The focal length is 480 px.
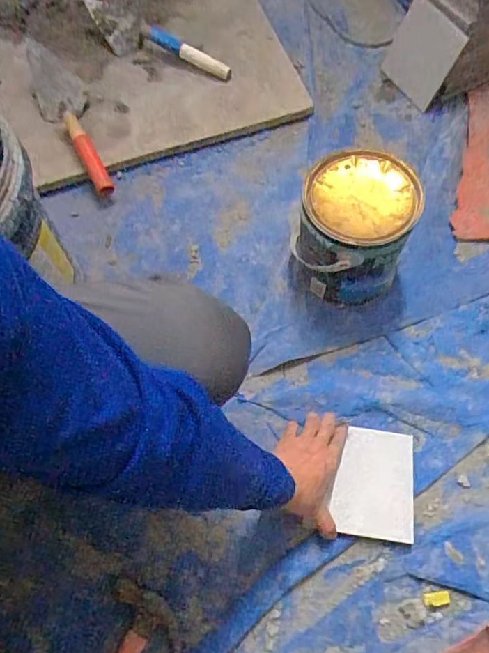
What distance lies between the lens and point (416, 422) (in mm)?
714

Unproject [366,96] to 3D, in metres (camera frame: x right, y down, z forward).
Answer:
(0.254, -0.477, 0.986)

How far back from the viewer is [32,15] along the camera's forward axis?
3.822ft

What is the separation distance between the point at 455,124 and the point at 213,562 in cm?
88.8

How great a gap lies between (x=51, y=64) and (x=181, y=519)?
902 mm

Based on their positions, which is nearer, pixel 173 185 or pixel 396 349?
pixel 396 349

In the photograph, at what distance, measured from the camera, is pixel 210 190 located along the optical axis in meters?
0.923

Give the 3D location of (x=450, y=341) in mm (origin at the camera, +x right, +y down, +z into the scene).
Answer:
(334, 25, 766)

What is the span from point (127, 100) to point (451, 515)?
985 millimetres

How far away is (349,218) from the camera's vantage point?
25.68 inches

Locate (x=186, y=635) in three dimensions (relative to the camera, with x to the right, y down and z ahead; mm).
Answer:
(-76, 404, 623)

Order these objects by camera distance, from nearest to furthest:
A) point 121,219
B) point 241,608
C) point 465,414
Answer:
point 241,608, point 465,414, point 121,219

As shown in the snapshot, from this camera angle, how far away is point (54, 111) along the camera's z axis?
38.79 inches

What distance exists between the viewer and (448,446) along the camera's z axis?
2.292 ft

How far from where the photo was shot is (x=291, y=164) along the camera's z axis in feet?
3.039

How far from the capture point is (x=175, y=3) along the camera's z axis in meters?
1.183

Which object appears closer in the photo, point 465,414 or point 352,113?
point 465,414

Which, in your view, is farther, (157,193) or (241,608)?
(157,193)

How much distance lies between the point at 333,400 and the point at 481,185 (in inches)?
19.69

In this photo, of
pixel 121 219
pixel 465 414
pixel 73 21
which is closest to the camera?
pixel 465 414

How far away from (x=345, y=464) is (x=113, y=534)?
34.1cm

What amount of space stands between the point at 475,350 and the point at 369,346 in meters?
0.169

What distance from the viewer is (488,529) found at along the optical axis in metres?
0.645
